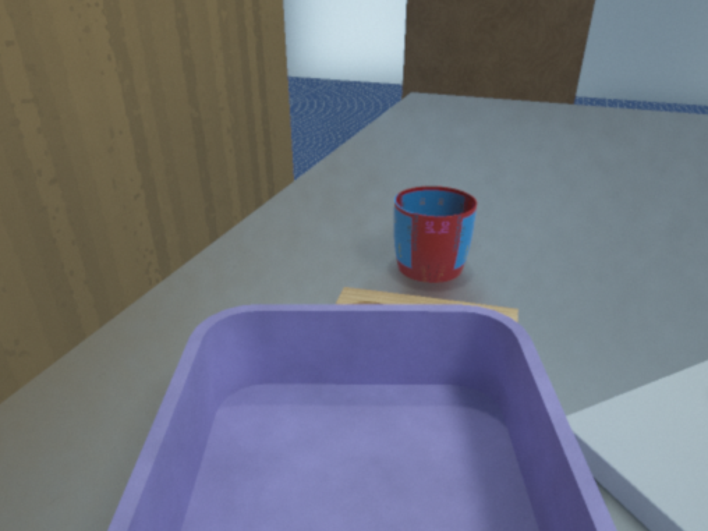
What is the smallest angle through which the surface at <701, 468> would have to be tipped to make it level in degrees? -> about 0 degrees
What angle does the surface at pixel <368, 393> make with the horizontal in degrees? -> about 0 degrees
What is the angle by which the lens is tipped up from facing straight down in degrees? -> about 62 degrees
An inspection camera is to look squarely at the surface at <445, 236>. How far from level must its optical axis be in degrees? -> about 2 degrees
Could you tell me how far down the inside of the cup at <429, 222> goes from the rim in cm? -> about 5.9 cm
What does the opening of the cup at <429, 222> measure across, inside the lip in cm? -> about 6.7 cm
